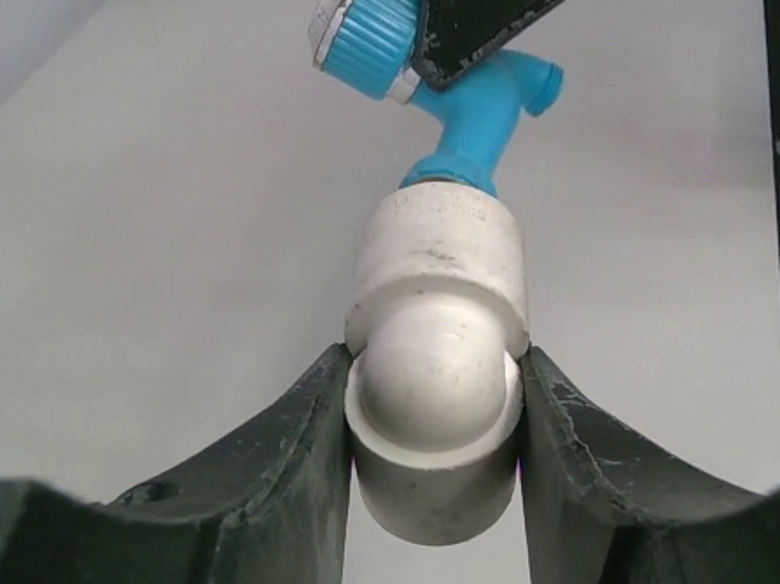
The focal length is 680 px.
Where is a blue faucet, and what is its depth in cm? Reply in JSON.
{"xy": [364, 25], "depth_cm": 19.4}
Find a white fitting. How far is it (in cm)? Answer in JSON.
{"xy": [438, 333], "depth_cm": 11.6}
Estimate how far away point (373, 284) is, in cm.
12.5
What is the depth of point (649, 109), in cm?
51.3
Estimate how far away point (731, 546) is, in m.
0.044
